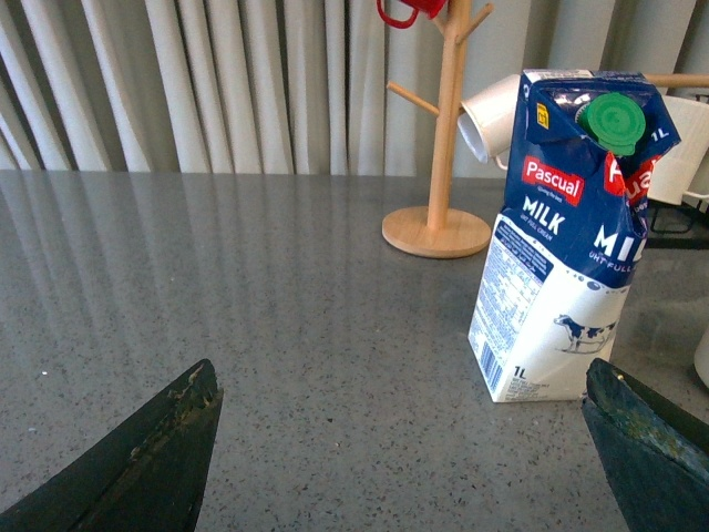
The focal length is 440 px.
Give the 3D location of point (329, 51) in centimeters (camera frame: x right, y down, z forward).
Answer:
(-3.7, -32.2, 63.9)

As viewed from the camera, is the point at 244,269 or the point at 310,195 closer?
the point at 244,269

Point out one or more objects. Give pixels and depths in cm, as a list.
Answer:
- wooden mug tree [443,133]: 46.3 cm

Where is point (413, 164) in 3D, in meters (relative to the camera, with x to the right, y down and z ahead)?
(0.098, -0.180, 0.735)

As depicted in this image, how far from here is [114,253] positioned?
0.486 m

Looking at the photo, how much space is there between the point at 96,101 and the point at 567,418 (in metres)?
0.780

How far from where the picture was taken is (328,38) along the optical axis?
631mm

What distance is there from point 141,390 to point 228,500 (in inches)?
4.49

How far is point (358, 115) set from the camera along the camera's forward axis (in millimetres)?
686

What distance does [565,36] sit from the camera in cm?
62.9

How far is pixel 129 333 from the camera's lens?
1.181 ft

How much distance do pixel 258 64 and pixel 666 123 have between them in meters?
0.572

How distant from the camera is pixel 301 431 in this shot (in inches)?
10.82

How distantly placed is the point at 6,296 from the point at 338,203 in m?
0.398

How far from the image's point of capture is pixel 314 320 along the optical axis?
0.381 meters

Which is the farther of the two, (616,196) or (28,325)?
(28,325)

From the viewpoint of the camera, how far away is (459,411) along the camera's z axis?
0.959 feet

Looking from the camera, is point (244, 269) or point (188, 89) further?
point (188, 89)
